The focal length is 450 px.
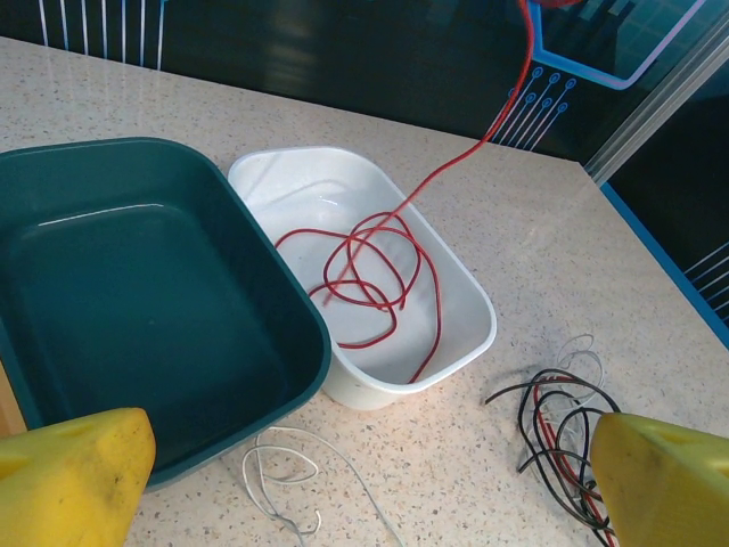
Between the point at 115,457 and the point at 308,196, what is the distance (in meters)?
0.393

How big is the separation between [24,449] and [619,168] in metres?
0.965

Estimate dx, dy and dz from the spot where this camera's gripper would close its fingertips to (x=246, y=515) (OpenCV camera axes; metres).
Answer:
(-0.073, 0.114, 0.175)

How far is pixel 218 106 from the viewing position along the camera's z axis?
0.520m

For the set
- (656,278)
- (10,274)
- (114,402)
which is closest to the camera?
(114,402)

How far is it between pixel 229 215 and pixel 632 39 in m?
0.677

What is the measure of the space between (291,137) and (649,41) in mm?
578

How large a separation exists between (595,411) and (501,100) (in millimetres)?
483

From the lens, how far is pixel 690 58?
0.707m

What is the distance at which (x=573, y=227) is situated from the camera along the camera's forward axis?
2.188ft

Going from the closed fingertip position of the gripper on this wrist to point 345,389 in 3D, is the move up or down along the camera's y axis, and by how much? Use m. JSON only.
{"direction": "down", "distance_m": 0.046}

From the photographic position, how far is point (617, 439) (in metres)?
0.084

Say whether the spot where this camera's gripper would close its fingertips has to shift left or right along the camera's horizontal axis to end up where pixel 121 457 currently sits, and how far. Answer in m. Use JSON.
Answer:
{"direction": "left", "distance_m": 0.048}

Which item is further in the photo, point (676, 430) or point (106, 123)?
point (106, 123)

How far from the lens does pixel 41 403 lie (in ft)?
0.826

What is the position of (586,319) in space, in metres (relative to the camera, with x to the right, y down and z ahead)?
(0.267, 0.056, 0.531)

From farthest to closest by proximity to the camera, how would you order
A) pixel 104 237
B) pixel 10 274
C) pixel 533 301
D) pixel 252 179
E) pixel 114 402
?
pixel 533 301
pixel 252 179
pixel 104 237
pixel 10 274
pixel 114 402

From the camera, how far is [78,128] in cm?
41.5

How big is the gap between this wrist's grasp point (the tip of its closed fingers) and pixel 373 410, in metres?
0.264

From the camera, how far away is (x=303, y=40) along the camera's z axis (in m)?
0.543

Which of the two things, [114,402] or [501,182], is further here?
[501,182]

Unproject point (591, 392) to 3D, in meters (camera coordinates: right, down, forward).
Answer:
(0.234, 0.123, 0.454)

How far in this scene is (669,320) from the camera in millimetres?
605

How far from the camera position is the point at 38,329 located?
285mm

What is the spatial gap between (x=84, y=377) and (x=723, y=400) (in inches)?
26.43

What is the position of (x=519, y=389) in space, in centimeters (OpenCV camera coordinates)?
(14.8, 11.0, 42.0)
